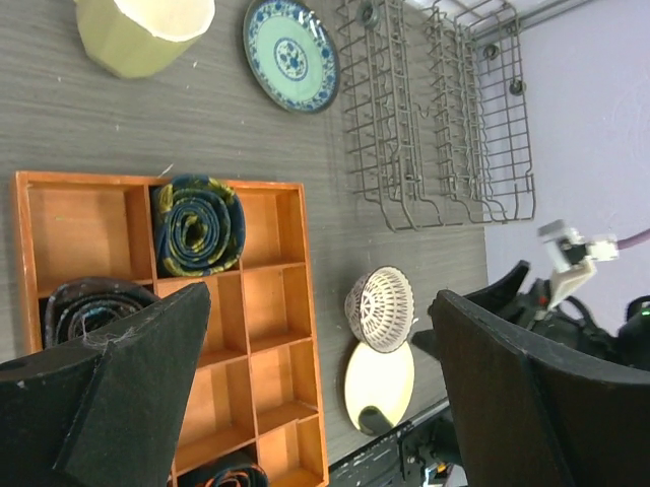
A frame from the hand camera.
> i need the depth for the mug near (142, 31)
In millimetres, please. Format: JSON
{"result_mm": 279}
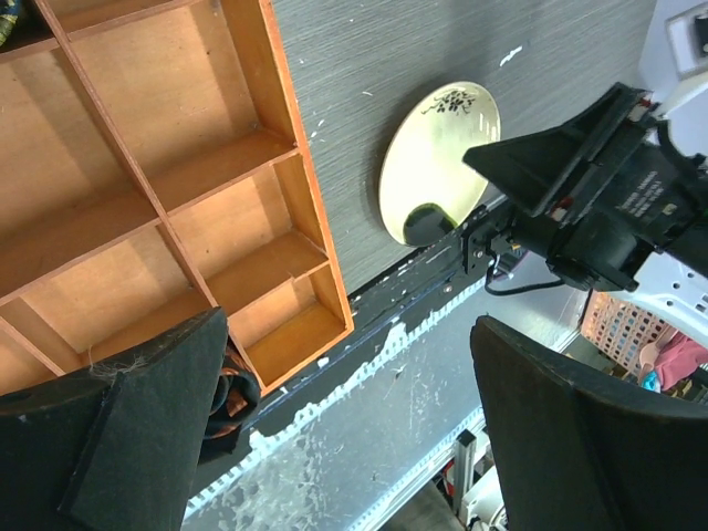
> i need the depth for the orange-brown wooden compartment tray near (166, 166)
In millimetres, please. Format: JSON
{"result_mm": 246}
